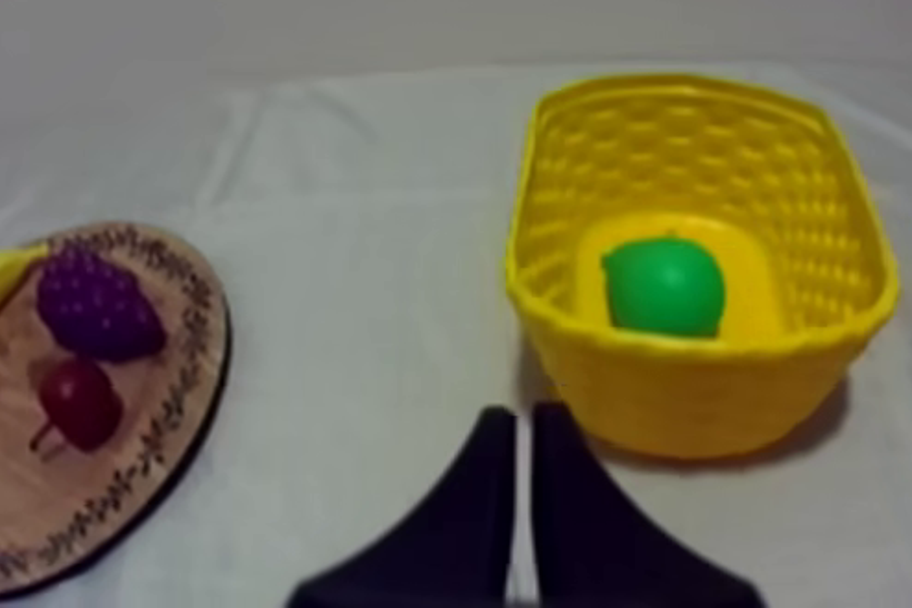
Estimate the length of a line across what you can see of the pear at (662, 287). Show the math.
True span ≈ 6.3 cm
Edges: (606, 287), (724, 287)
Span in pixels = 724 - 606 = 118 px
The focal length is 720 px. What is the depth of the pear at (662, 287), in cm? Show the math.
Depth = focal length · true span / span in pixels = 720 · 6.3 / 118 = 38.4 cm
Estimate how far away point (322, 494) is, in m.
0.331
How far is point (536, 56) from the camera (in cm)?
65.9
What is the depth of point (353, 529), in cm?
31.8
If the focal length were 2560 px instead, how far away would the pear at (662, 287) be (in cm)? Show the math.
Depth = focal length · true span / span in pixels = 2560 · 6.3 / 118 = 136.7 cm
